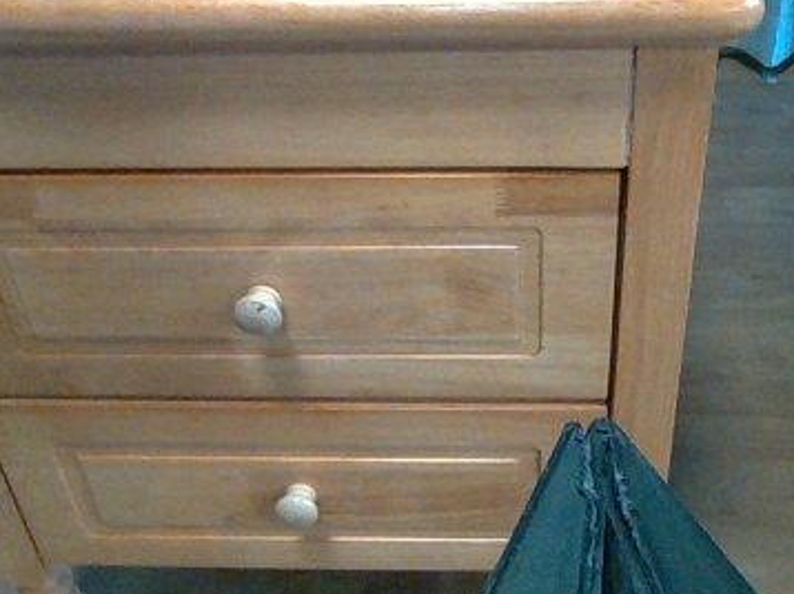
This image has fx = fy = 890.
The gripper needs to line up with the drawer near (464, 284); what side-to-side move does that take?
Options: 1.0 in to the right | 1.0 in to the left
1.0 in to the left
Tell me the distance between the camera and the drawer near (464, 284).
Options: 18.1 in | 8.3 in
18.1 in
